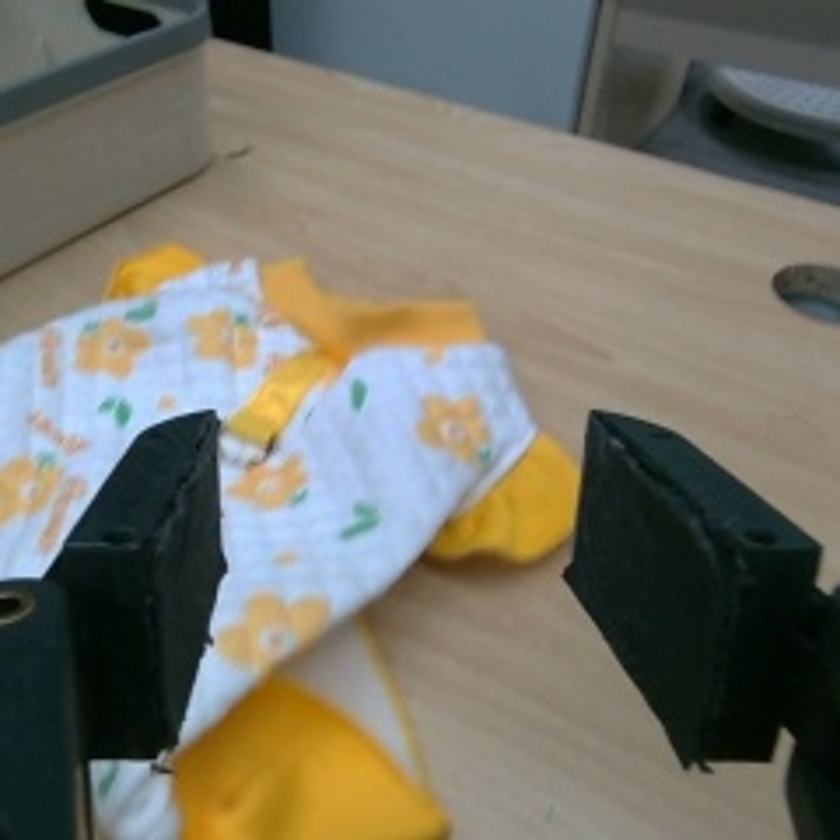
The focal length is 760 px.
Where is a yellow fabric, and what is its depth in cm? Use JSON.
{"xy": [512, 526], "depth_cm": 25.0}
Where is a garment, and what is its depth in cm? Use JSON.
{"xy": [379, 432], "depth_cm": 26.1}
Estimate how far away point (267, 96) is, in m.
0.533
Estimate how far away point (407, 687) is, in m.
0.223
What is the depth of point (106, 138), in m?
0.385
